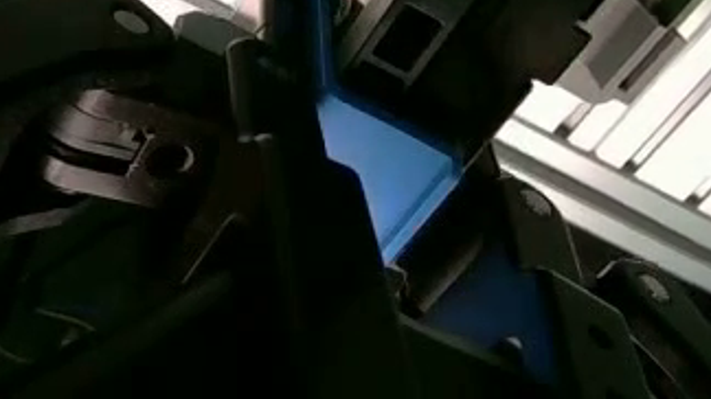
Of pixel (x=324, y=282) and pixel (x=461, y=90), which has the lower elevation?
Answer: pixel (x=461, y=90)
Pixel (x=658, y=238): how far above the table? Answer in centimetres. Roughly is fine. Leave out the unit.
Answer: 0
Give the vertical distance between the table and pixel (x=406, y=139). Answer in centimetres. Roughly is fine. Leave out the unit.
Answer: 24
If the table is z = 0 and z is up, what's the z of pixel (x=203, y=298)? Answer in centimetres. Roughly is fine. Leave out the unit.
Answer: 28
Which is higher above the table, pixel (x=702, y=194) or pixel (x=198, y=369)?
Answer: pixel (x=198, y=369)
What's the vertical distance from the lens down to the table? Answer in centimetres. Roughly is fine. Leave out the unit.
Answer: 34
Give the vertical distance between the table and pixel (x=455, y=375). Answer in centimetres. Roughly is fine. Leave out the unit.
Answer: 28
